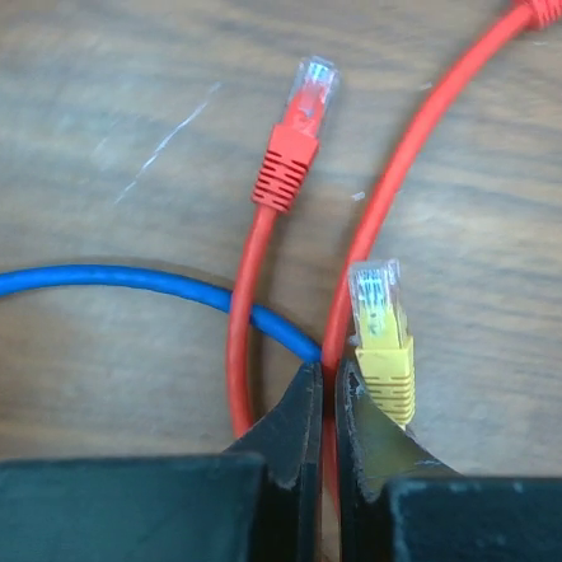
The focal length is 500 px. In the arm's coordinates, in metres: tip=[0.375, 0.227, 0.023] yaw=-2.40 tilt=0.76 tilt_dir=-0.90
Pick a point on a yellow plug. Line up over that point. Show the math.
Yellow plug: pixel (378, 324)
Spot straight below the gripper: (327, 365)
Error right in the image ≈ 0.011 m
Error up in the image ≈ 0.017 m
Image right, in the arm's axes = (cos(yaw), sin(yaw)) = (cos(-2.40), sin(-2.40)) = (-0.737, -0.675)
Image up, in the arm's axes = (-sin(yaw), cos(yaw)) = (0.675, -0.737)
Move = error right × image right + error up × image up = 0.011 × (-0.737, -0.675) + 0.017 × (0.675, -0.737) = (0.003, -0.020) m
New position = tip + move = (0.375, 0.227) + (0.003, -0.020) = (0.378, 0.207) m
Distance to move = √(0.003² + (-0.020)²) = 0.02022 m
Lined up to begin with (within 0.02 m)? 0.02022 ≥ 0.02, so no
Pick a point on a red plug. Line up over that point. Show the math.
Red plug: pixel (299, 127)
Spot straight below the gripper: (327, 365)
Error right in the image ≈ -0.009 m
Error up in the image ≈ 0.070 m
Image right, in the arm's axes = (cos(yaw), sin(yaw)) = (cos(-2.40), sin(-2.40)) = (-0.737, -0.675)
Image up, in the arm's axes = (-sin(yaw), cos(yaw)) = (0.675, -0.737)
Move = error right × image right + error up × image up = -0.009 × (-0.737, -0.675) + 0.070 × (0.675, -0.737) = (0.054, -0.046) m
New position = tip + move = (0.375, 0.227) + (0.054, -0.046) = (0.429, 0.181) m
Distance to move = √(0.054² + (-0.046)²) = 0.071 m
Lined up to begin with (within 0.02 m)? 0.071 ≥ 0.02, so no
